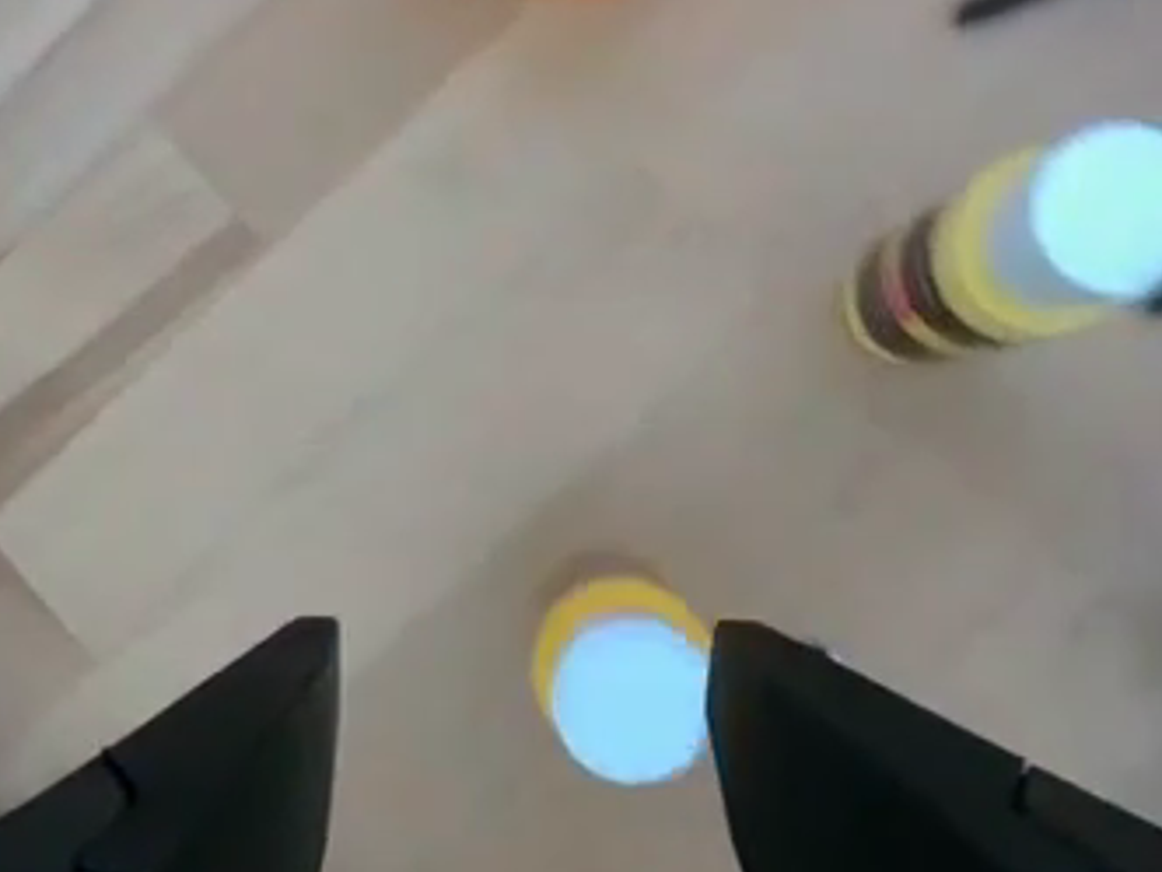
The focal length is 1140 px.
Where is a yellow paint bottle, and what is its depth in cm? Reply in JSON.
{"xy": [1079, 225], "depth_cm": 17.5}
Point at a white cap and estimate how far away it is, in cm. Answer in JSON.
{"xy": [635, 667], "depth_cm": 18.4}
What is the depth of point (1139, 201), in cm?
17.3
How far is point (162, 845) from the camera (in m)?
0.063
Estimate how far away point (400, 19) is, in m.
0.285
